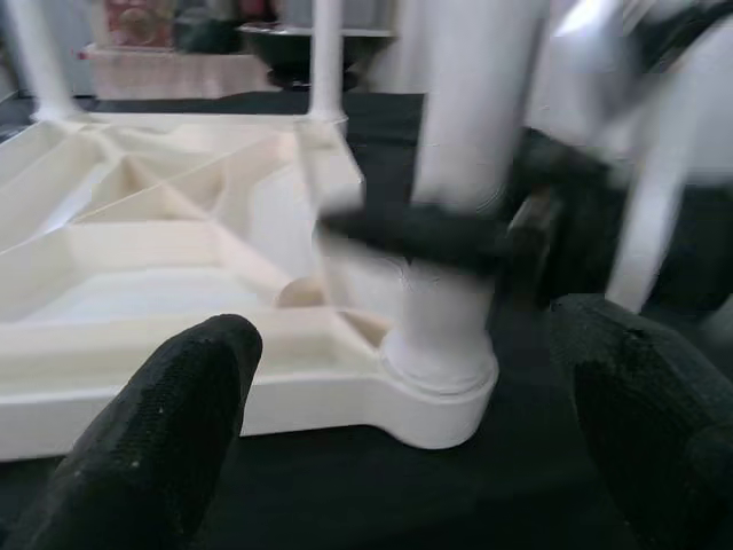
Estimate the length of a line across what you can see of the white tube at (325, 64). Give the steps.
True size ≈ 4.0 cm
Edge pixels: (312, 64), (343, 64)
Apparent size = 343 - 312 = 31 px
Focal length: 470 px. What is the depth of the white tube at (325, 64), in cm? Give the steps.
Depth = focal length · true size / apparent size = 470 · 4.0 / 31 = 60.6 cm
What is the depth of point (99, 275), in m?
0.288
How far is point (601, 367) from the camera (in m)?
0.079
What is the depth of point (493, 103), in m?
0.154
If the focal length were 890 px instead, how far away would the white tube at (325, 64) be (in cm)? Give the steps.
Depth = focal length · true size / apparent size = 890 · 4.0 / 31 = 114.8 cm
